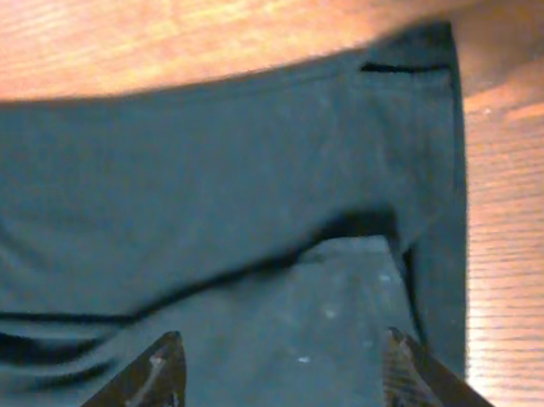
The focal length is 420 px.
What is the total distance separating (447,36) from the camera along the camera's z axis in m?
0.199

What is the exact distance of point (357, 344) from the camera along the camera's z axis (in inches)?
9.20

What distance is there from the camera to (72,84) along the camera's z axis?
0.283 metres

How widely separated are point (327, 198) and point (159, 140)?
112 mm

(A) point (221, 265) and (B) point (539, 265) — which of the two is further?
(A) point (221, 265)

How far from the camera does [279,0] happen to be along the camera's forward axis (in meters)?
0.226

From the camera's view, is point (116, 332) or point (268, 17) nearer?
point (268, 17)

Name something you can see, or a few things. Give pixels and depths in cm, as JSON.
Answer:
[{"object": "cloth", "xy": [194, 200], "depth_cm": 26.0}]

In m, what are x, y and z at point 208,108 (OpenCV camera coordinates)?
(-0.037, -0.056, 0.249)

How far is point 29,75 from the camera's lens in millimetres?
296

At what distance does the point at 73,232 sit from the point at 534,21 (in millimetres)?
299

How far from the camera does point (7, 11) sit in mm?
295

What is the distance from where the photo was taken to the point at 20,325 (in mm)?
327

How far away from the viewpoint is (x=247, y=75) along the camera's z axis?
238 millimetres

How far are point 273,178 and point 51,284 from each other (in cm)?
19.5

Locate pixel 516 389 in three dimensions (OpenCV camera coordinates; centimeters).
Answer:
(12.3, 9.4, 20.7)

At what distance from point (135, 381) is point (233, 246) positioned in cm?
18.6

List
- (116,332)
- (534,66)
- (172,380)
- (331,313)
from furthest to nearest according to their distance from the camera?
1. (116,332)
2. (331,313)
3. (534,66)
4. (172,380)
